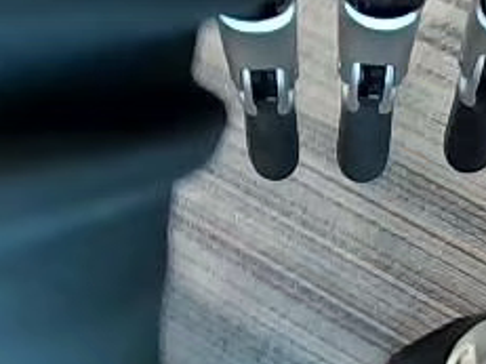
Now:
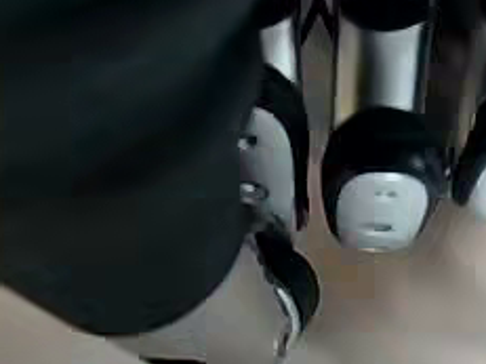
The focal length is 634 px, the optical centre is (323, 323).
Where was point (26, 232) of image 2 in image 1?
on the gripper
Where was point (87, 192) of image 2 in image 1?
on the gripper
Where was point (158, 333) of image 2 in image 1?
on the gripper
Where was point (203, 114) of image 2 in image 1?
on the gripper
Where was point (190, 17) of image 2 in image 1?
on the gripper
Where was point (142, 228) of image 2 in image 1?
on the gripper
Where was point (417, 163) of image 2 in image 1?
moved
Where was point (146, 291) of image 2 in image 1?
on the gripper
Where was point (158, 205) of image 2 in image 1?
on the gripper
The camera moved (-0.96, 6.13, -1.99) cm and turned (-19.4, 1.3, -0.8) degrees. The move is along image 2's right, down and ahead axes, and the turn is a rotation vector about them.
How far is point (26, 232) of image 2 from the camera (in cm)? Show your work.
Same point in image 1: it moves with the camera, so can't triangulate
Depth by eye ≈ 6.2 cm
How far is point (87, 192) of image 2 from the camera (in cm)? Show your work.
Same point in image 1: it moves with the camera, so can't triangulate
Depth by eye ≈ 6.1 cm
